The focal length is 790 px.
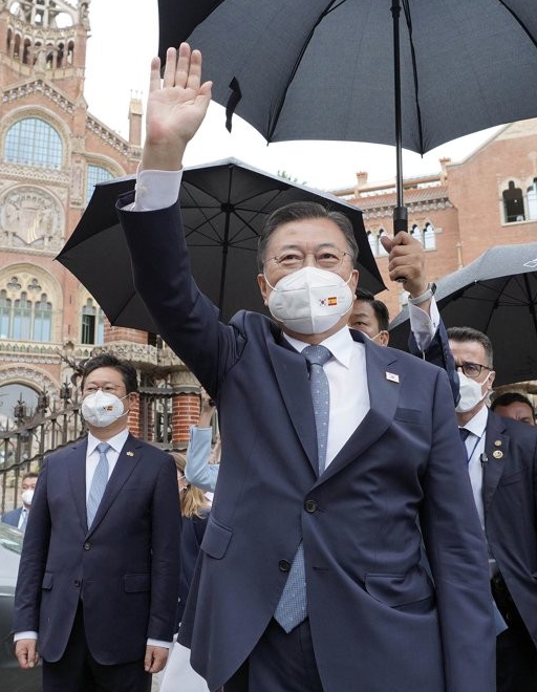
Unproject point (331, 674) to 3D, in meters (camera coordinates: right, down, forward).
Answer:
(0.15, 0.75, 1.82)

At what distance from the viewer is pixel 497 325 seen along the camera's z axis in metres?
5.43

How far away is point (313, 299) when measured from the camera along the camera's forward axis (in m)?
2.13

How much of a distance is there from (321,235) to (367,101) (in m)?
2.00

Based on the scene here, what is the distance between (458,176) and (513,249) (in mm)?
35575

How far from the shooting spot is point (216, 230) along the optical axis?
5561mm

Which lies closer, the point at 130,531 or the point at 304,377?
the point at 304,377

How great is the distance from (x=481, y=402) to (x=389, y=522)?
5.72ft

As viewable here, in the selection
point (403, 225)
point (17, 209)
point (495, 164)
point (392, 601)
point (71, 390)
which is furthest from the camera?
point (17, 209)

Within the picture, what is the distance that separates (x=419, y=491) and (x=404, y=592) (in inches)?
10.2

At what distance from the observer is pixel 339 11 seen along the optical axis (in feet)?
12.2

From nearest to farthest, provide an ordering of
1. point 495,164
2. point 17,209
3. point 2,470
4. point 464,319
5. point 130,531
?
point 130,531
point 464,319
point 2,470
point 495,164
point 17,209

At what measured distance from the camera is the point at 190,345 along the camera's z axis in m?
2.10

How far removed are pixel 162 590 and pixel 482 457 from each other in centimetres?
159

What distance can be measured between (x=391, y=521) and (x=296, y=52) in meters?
2.60

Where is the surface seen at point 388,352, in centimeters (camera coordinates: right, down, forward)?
(34, 2, 226)

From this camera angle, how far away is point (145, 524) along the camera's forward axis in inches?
151

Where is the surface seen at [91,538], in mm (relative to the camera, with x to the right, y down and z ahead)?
(-817, 891, 3694)

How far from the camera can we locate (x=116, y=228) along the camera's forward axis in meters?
5.39

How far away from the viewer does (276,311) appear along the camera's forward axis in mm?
2156

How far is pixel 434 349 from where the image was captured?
274 cm

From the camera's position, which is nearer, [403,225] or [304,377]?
[304,377]
